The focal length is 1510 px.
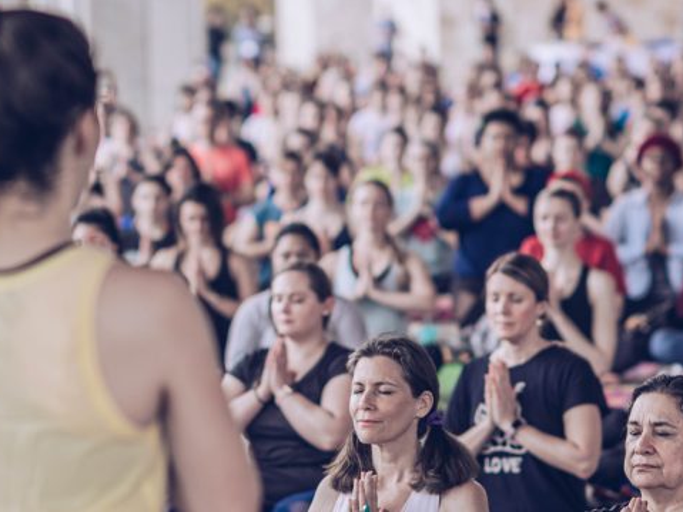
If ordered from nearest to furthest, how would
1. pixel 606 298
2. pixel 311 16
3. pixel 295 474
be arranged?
pixel 295 474 < pixel 606 298 < pixel 311 16

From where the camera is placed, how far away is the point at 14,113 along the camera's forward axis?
5.71 ft

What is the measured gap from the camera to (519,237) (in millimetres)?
7806

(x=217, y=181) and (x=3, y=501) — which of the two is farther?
(x=217, y=181)

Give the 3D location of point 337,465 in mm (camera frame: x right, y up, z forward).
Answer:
(-11, -543, 3900)

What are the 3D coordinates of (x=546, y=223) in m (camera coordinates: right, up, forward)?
(0.85, 0.14, 6.29)

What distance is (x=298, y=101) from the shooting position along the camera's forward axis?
509 inches

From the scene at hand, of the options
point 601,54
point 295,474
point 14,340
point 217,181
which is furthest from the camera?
point 601,54

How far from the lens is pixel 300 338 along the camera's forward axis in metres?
5.09

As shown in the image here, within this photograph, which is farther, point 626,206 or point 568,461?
point 626,206

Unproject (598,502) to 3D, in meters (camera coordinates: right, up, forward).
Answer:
(0.92, -0.89, 5.44)

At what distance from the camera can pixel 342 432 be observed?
480 cm

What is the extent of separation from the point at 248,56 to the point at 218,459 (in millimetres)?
18635

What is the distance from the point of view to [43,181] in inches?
70.9

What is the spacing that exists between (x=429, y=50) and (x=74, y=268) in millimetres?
26007

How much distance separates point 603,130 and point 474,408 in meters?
7.62

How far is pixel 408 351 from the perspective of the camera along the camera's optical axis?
4.00 m

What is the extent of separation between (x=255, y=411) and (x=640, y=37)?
78.8ft

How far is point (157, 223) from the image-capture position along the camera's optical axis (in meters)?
7.45

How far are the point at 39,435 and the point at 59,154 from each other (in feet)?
1.10

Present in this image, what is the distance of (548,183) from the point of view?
791 cm

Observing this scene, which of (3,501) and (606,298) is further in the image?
(606,298)

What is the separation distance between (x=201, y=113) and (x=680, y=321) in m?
4.40
